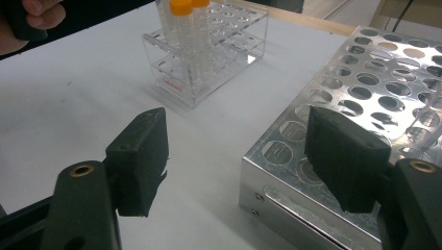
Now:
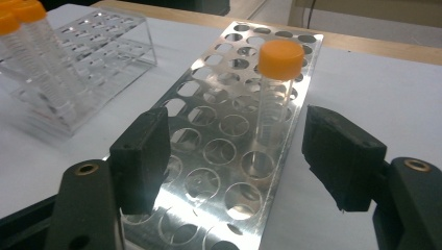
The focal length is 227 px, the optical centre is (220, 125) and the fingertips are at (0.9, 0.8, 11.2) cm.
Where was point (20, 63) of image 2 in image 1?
[179, 39]
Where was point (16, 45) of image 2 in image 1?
[183, 25]
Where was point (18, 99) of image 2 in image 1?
[157, 69]
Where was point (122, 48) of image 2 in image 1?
[239, 38]
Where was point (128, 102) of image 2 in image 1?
[239, 87]
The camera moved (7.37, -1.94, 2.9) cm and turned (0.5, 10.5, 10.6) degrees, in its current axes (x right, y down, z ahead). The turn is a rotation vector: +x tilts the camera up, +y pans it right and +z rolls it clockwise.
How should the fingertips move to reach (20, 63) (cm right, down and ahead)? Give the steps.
Same point in image 1: (179, 39)
Lens distortion: small
Corrected for the turn = (179, 39) rotated by (-0.5, -10.5, -10.6) degrees = (118, 50)
Shift in x = 118 - 20 = 98 px
Pixels from centre = 118 - 220 = -102 px
Depth = (focal length × move right - pixels from centre × move ahead) / shift = (227 × 7.37 - (-102) × 2.9) / 98 = (1672.99 - (-295.8)) / 98 = 1968.79 / 98 = 20.1 cm
Right of the camera ≈ -17.9 cm
Down from the camera ≈ -5.6 cm
Offset = (right, down, depth) - fingertips = (-17.9, -5.6, 20.1) - (0.9, 0.8, 11.2) = (-18.8, -6.4, 8.9) cm
If I closed now, would that point be between the fingertips? no
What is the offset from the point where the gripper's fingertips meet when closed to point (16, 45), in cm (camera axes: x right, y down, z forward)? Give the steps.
Same point in image 1: (183, 25)
Lens distortion: small
Corrected for the turn = (183, 25) rotated by (-0.5, -10.5, -10.6) degrees = (120, 35)
Shift in x = 120 - 16 = 104 px
Pixels from centre = 120 - 220 = -100 px
Depth = (focal length × move right - pixels from centre × move ahead) / shift = (227 × 7.37 - (-100) × 2.9) / 104 = (1672.99 - (-290)) / 104 = 1962.99 / 104 = 18.9 cm
Right of the camera ≈ -17.2 cm
Down from the camera ≈ -6.7 cm
Offset = (right, down, depth) - fingertips = (-17.2, -6.7, 18.9) - (0.9, 0.8, 11.2) = (-18.1, -7.5, 7.7) cm
If I closed now, would that point be between the fingertips? no
